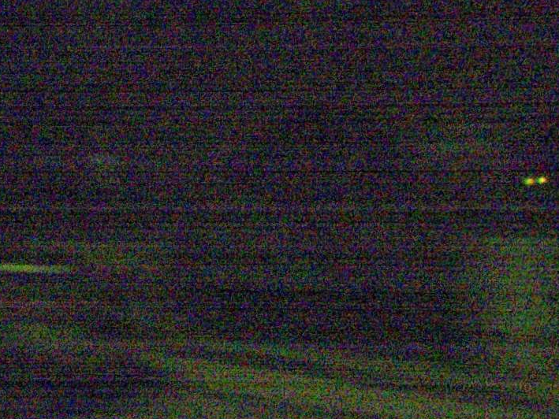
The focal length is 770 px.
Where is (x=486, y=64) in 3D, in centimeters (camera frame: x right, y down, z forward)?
(309, -218, 1322)

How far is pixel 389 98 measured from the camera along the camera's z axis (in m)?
13.6

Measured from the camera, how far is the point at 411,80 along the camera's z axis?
1354cm

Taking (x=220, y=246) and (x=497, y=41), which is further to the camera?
(x=220, y=246)

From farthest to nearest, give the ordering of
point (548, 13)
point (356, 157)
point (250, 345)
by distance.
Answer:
point (356, 157)
point (548, 13)
point (250, 345)

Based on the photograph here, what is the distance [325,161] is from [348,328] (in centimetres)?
470

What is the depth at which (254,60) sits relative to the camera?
1424cm

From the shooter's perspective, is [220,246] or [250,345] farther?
[220,246]

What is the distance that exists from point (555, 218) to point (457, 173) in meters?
1.53

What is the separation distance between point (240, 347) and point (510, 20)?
7046 millimetres

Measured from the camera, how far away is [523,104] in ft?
42.9

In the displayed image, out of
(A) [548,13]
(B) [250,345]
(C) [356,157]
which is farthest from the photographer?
(C) [356,157]

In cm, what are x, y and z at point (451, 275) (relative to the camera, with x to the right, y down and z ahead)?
(257, 100, 1312)

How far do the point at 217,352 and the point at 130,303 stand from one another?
3170 mm

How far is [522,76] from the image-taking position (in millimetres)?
13064

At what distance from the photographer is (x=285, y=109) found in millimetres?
14166

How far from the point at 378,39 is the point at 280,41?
167cm

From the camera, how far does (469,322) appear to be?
1049 cm

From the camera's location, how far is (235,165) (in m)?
14.6

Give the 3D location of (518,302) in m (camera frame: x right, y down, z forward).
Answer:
(2.08, 0.81, 7.75)

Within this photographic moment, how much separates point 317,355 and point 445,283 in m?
4.92

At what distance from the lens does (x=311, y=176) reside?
14.2 meters

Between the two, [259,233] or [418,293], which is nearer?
[418,293]
